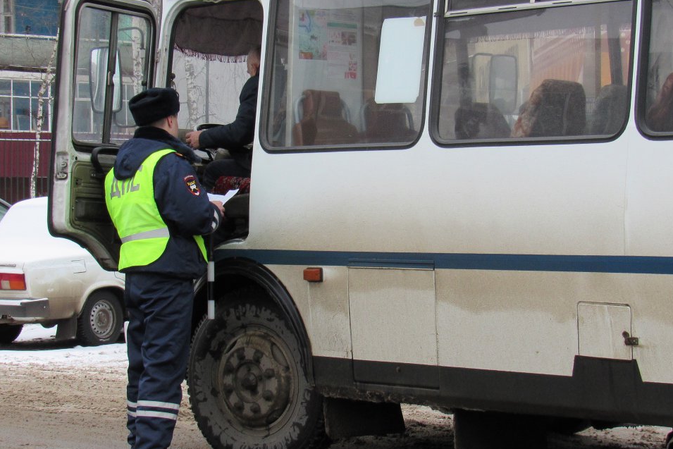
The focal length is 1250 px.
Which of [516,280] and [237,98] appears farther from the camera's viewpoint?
[237,98]

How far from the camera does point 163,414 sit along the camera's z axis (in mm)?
6619

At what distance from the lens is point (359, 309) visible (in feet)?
20.8

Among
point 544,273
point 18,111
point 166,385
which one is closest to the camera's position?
point 544,273

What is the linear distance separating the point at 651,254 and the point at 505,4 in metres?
1.39

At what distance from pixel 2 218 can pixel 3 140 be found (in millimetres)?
18277

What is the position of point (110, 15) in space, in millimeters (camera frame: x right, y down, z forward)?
(-1285, -1189, 7106)

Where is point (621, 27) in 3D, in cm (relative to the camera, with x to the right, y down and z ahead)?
(125, -86, 546)

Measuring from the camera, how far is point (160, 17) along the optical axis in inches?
306

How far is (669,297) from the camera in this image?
206 inches

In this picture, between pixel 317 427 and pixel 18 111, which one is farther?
pixel 18 111

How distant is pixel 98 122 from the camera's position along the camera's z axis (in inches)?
281

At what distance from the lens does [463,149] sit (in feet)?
19.3

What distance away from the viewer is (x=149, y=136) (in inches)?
267

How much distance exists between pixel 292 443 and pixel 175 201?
1.44 metres

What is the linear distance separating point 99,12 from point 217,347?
6.55 feet

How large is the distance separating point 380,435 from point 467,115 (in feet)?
7.88

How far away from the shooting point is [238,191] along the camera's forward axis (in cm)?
705

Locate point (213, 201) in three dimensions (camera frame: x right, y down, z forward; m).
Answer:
(-0.68, -0.13, 6.97)

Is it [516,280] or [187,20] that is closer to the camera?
[516,280]

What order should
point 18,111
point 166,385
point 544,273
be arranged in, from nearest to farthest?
point 544,273 < point 166,385 < point 18,111

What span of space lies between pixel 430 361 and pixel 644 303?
3.87ft

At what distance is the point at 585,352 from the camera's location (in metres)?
5.50
